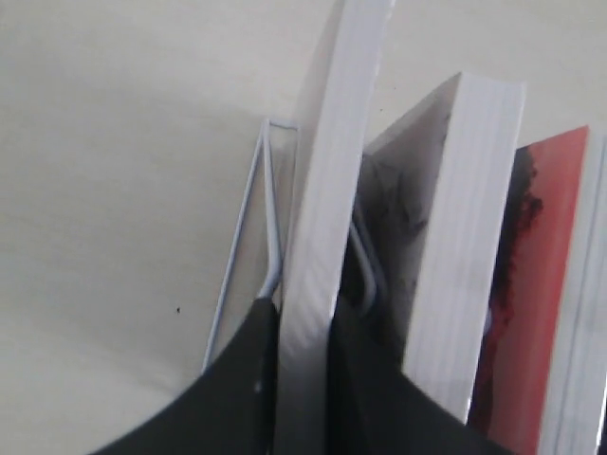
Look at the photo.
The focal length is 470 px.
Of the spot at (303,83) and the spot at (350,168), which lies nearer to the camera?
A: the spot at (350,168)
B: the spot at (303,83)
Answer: A
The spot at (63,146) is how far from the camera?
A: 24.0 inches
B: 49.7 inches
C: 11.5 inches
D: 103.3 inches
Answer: C
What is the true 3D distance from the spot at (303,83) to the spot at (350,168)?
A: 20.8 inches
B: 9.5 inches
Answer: B
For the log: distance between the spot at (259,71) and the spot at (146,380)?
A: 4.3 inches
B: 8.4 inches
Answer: B
